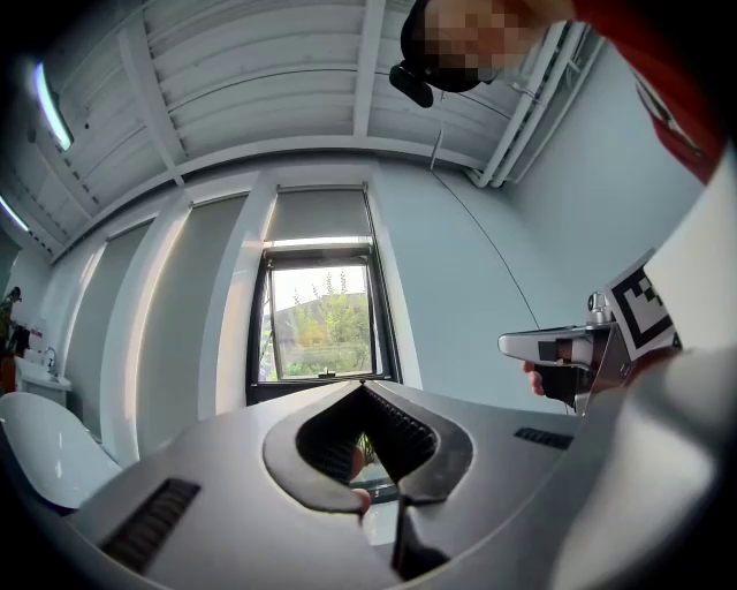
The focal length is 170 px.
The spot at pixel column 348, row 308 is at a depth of 1175 mm.
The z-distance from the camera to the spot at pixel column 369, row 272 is 1075 mm.
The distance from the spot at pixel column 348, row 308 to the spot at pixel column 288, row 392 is 635 mm.
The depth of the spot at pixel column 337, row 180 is 1264 mm.
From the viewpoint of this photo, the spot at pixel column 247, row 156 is 1019 mm away.
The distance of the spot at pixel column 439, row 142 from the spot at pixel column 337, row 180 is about 900 mm.
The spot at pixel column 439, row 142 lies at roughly 1082 mm from the camera.
